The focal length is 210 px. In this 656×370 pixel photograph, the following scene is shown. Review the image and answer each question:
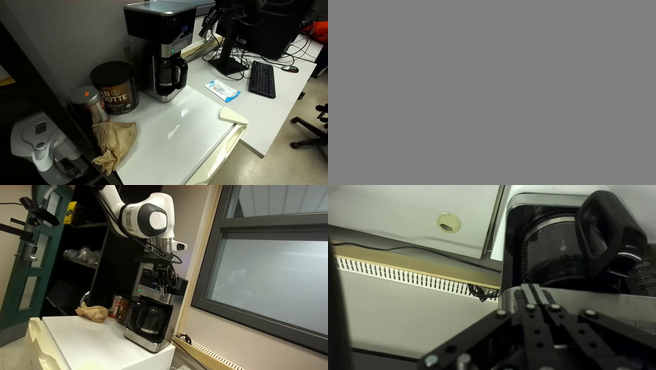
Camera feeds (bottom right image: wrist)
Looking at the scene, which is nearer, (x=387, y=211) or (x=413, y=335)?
(x=413, y=335)

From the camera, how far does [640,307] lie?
202 mm

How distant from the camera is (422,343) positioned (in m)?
0.530

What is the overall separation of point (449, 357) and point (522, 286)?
0.093 metres

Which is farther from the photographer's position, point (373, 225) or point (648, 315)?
point (373, 225)

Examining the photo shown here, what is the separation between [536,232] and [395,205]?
1.483ft

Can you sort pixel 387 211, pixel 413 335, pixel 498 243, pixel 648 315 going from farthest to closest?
pixel 387 211
pixel 413 335
pixel 498 243
pixel 648 315

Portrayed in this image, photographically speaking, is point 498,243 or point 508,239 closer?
point 508,239

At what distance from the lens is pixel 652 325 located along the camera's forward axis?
0.618 feet

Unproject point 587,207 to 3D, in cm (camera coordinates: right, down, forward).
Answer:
(14.4, -10.5, 30.7)

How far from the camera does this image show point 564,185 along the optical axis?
373 millimetres

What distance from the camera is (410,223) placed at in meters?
0.641

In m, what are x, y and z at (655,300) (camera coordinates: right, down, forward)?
(0.167, 0.024, 0.209)

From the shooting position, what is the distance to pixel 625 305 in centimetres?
20.3

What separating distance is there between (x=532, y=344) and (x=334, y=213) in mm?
785

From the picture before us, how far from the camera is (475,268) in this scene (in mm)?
694

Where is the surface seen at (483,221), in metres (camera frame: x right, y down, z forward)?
(-0.025, -0.166, 0.612)

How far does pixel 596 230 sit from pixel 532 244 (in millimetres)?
98

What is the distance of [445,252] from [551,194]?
0.438 metres

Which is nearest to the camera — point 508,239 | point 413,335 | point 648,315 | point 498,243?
point 648,315

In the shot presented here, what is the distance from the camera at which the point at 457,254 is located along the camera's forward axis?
2.345 ft

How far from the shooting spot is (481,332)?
0.342 feet

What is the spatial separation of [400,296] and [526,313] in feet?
1.838
